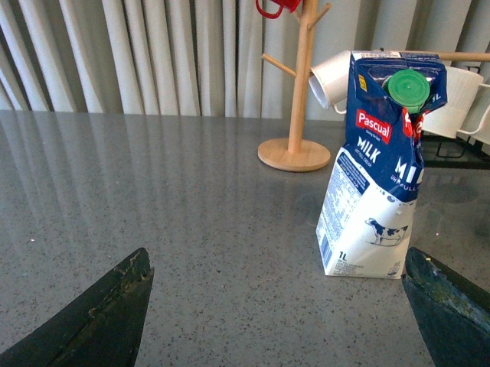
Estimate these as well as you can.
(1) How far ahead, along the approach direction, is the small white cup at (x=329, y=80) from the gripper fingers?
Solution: Approx. 39.3 centimeters
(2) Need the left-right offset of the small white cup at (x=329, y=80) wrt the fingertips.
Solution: 11.7 centimeters to the right
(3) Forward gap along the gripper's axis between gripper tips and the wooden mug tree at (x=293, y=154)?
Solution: Approx. 40.6 centimeters
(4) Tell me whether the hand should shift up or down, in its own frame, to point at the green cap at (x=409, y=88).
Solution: Up
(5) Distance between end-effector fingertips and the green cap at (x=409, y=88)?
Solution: Approx. 18.6 centimeters
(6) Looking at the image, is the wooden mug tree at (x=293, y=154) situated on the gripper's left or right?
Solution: Right
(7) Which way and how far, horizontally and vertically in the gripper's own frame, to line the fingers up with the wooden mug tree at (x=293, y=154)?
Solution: 7.5 centimeters to the right and 14.4 centimeters down
